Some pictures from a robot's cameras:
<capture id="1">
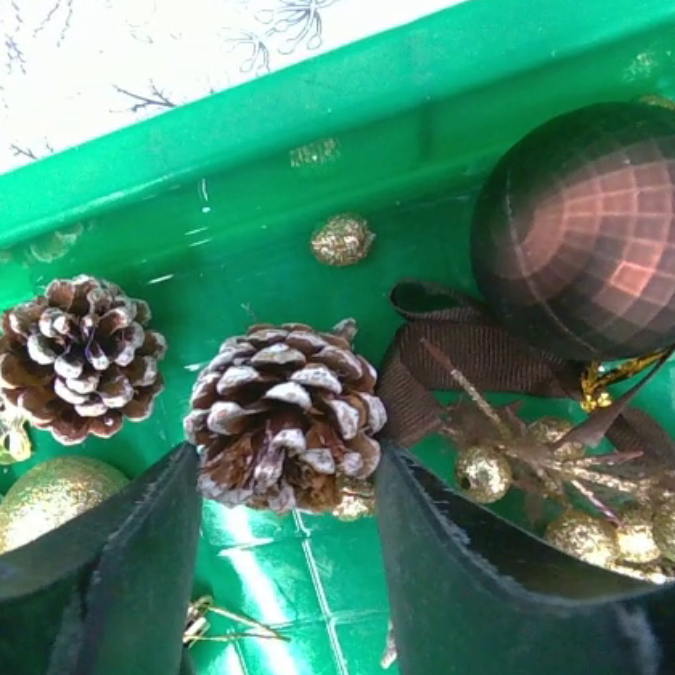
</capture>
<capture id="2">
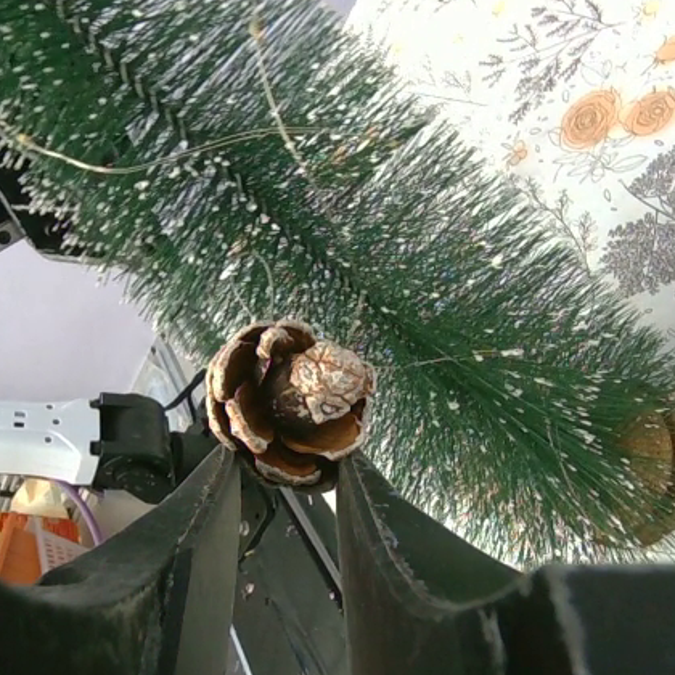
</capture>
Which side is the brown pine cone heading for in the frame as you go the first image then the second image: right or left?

Right.

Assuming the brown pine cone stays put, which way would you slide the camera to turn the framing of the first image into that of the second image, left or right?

Left.

